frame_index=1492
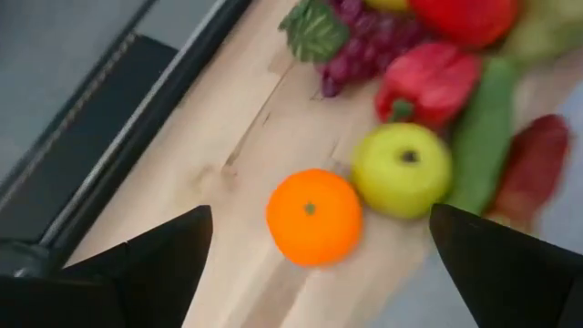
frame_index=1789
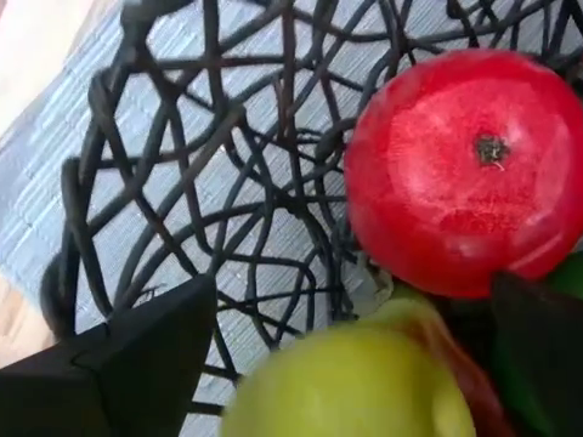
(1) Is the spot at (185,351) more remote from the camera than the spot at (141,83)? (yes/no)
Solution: no
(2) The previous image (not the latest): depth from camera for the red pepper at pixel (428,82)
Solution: 22.3 centimetres
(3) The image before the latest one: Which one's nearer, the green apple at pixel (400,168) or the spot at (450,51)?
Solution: the green apple at pixel (400,168)
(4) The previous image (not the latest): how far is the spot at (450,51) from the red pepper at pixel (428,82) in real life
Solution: 4.4 centimetres
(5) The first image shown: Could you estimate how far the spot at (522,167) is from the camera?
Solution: 21.7 centimetres
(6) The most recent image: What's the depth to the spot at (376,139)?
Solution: 11.3 centimetres
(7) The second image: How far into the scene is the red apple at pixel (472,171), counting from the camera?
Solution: 10.0 centimetres
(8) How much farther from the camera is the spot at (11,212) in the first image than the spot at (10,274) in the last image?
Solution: 121.2 centimetres
